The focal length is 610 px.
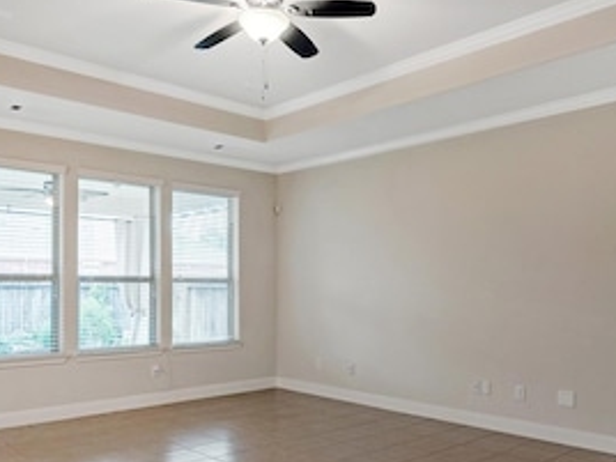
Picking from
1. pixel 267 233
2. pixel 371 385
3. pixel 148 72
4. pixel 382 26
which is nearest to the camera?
pixel 382 26

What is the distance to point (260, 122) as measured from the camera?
6306 millimetres

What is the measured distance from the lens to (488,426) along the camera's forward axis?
5312 mm

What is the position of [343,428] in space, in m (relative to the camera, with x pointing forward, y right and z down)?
(5.33, 0.31, 1.76)

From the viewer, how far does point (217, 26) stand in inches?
166

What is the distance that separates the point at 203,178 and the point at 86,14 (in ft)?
9.77

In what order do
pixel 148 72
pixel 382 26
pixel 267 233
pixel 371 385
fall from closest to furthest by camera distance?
pixel 382 26
pixel 148 72
pixel 371 385
pixel 267 233

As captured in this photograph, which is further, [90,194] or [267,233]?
[267,233]

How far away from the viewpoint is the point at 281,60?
486cm

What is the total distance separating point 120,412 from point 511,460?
3.65 meters

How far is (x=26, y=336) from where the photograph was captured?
5.53 m

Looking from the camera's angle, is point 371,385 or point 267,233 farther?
point 267,233

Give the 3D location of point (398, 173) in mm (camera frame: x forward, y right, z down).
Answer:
(6286, 910, -557)

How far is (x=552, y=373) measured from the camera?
4.95 meters

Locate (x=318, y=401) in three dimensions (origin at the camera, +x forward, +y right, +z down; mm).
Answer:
(6565, 105, 1868)

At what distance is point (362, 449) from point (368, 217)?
2.62m

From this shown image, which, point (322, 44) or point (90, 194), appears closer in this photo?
point (322, 44)

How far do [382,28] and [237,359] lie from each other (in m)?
4.21

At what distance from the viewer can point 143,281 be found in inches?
252

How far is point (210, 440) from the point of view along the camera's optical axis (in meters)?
4.91

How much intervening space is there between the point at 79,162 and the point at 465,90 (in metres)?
3.60

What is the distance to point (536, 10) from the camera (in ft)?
13.1

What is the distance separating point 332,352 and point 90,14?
4.24 m
